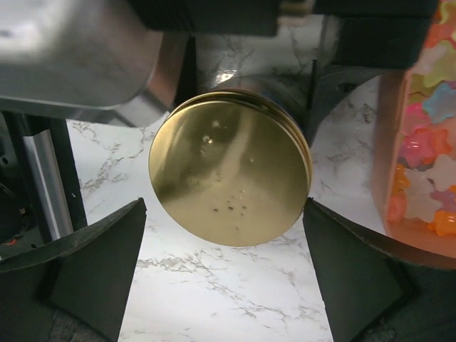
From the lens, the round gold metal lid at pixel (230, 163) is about 13.4 centimeters away.
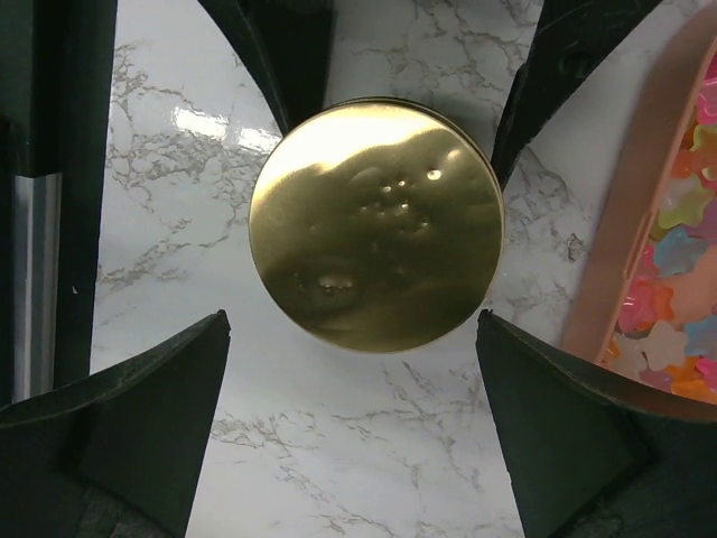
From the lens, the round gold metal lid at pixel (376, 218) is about 13.2 centimeters away.
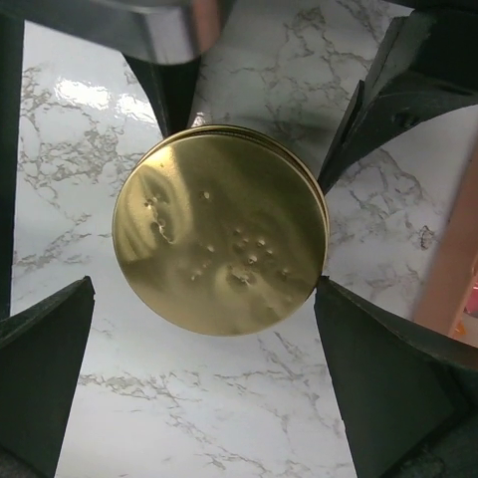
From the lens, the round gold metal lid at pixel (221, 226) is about 14.3 centimeters away.
